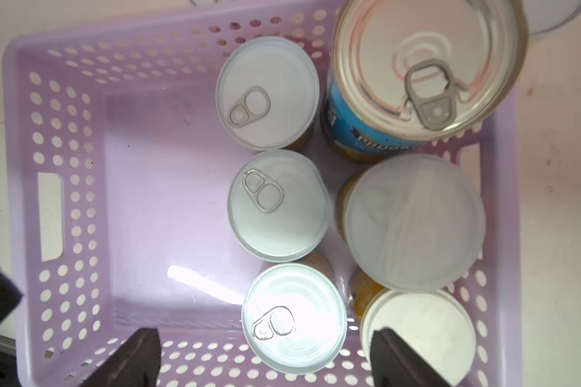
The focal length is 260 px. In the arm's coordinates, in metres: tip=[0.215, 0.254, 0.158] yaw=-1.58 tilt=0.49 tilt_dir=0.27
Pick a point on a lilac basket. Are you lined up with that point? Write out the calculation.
Lilac basket: at (59, 101)
Spot straight below the gripper: (289, 274)
Offset right in the picture ≈ -0.208 m
Offset up in the picture ≈ 0.131 m
Picture right, in the arm's axes = (cos(yaw), sin(yaw)) = (cos(-1.58), sin(-1.58)) = (-0.009, -1.000)
Picture up, in the arm's axes = (-sin(yaw), cos(yaw)) = (1.000, -0.009)
Move = offset right * picture right + offset up * picture up = -0.208 * (-0.009, -1.000) + 0.131 * (1.000, -0.009) = (0.133, 0.207) m
New position = tip + move = (0.215, 0.254) + (0.133, 0.207) = (0.348, 0.461) m
Distance to move = sqrt(0.133^2 + 0.207^2) = 0.246 m
Lined up (within 0.02 m)? 0.246 >= 0.02, so no
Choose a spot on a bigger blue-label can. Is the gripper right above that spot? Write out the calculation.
Bigger blue-label can: at (427, 54)
Spot straight below the gripper: (289, 274)
Offset right in the picture ≈ 0.071 m
Offset up in the picture ≈ 0.119 m
Picture right, in the arm's axes = (cos(yaw), sin(yaw)) = (cos(-1.58), sin(-1.58)) = (-0.009, -1.000)
Picture up, in the arm's axes = (-sin(yaw), cos(yaw)) = (1.000, -0.009)
Move = offset right * picture right + offset up * picture up = 0.071 * (-0.009, -1.000) + 0.119 * (1.000, -0.009) = (0.118, -0.072) m
New position = tip + move = (0.215, 0.254) + (0.118, -0.072) = (0.333, 0.182) m
Distance to move = sqrt(0.118^2 + (-0.072)^2) = 0.138 m
Lined up (within 0.02 m)? 0.138 >= 0.02, so no
